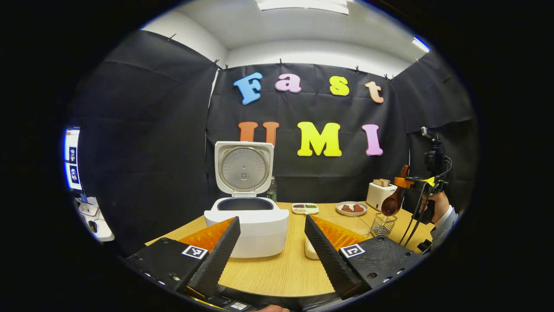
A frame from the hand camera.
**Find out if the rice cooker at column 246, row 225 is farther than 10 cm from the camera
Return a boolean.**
true

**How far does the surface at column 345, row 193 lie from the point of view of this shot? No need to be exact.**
99 cm

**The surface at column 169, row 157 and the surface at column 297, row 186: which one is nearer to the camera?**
the surface at column 169, row 157

